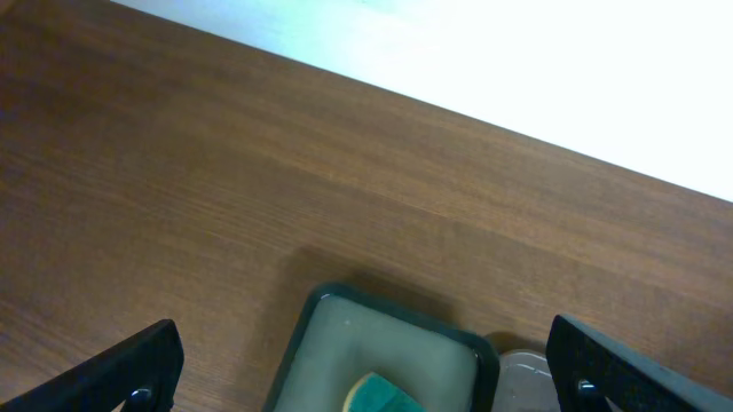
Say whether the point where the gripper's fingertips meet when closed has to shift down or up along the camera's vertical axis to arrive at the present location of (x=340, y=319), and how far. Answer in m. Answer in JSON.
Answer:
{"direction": "down", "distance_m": 0.080}

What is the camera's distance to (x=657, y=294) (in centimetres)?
42.8

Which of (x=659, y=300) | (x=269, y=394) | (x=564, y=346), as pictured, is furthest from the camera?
(x=659, y=300)

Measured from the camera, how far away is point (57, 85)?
0.452 meters

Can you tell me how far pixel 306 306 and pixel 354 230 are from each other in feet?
0.330

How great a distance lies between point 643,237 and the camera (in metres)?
0.454

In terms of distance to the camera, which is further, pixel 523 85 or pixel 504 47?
pixel 523 85

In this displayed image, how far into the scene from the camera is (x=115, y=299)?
36.6cm

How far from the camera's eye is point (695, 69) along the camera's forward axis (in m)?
0.349

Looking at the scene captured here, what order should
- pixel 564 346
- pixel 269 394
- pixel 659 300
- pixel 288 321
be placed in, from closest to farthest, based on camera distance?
pixel 564 346
pixel 269 394
pixel 288 321
pixel 659 300

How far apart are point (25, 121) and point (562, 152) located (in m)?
0.661

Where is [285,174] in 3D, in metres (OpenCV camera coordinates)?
(-0.096, -0.038, 0.438)

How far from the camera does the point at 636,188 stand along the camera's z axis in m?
0.481

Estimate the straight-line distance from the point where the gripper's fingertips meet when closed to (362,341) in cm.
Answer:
29.2

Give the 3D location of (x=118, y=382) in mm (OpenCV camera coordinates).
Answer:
(-47, 34, 70)

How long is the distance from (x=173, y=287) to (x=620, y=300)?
1.600 ft

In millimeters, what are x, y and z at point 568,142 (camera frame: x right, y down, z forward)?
(265, -85, 486)

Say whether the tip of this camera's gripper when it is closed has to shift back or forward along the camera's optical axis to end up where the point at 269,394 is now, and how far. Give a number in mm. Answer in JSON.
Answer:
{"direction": "forward", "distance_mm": 240}

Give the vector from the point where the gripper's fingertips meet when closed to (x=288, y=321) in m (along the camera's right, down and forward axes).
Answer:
(-0.079, 0.082, 0.280)

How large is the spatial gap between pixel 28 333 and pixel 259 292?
0.214 m

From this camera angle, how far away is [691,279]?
0.439 meters

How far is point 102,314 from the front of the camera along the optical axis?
1.180 feet

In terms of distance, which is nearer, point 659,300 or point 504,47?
point 504,47

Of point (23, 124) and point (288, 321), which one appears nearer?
point (288, 321)

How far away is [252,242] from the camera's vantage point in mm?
403

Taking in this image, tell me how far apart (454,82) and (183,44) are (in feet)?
1.185

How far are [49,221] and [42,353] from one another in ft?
0.438
